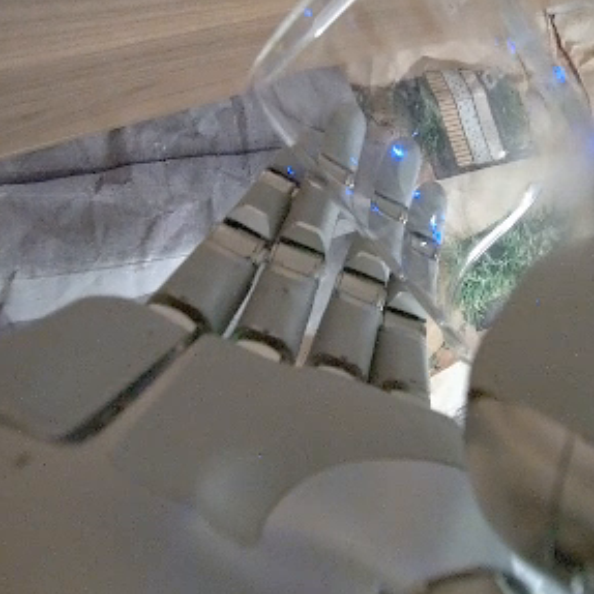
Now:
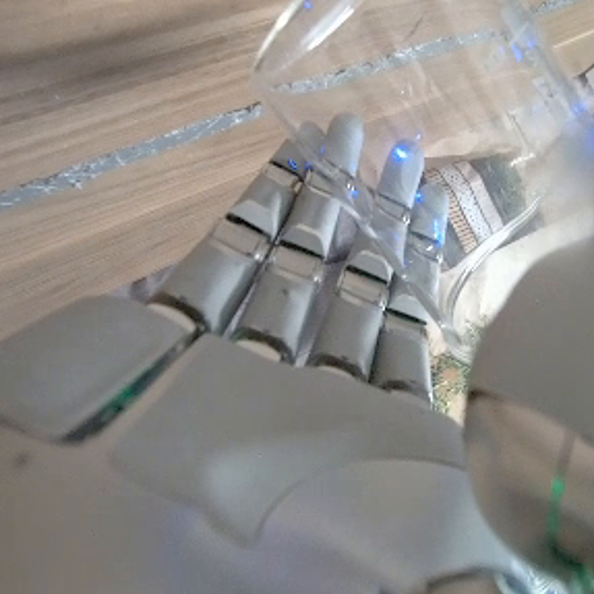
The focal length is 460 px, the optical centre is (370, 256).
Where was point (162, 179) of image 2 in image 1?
[142, 2]
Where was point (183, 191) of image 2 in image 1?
[166, 26]
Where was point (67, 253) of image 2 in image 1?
[32, 75]
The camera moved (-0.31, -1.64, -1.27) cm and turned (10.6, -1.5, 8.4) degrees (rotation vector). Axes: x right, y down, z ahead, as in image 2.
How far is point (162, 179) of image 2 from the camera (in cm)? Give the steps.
Same point in image 1: (142, 2)
Lens distortion: small, but non-square pixels can throw off triangulation
Estimated depth ≈ 28.7 cm
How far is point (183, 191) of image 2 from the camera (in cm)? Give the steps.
Same point in image 1: (166, 26)
Lens distortion: small, but non-square pixels can throw off triangulation
Estimated depth ≈ 32.3 cm
